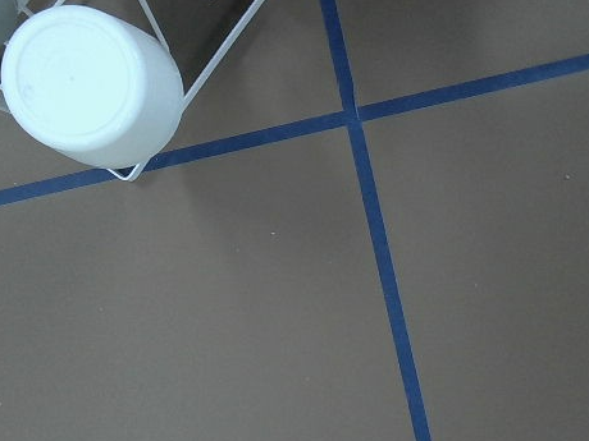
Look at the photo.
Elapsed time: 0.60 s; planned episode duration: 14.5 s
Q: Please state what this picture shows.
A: The picture shows a rounded white object beside thin white rods, above a grey-brown surface crossed by blue lines.
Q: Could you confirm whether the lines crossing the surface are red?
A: The lines crossing the surface are blue, not red.
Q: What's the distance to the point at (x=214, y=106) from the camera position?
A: 39 cm, roughly.
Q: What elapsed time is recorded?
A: 0.60 s
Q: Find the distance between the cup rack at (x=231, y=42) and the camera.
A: Close to 39 cm.
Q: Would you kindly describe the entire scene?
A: A plain grey-brown surface fills most of the view, and two blue lines cross on it. In the upper left corner, a smooth white object with a round end rests against a thin white wire-like frame. The remainder of the surface is largely empty, apart from a few small specks.
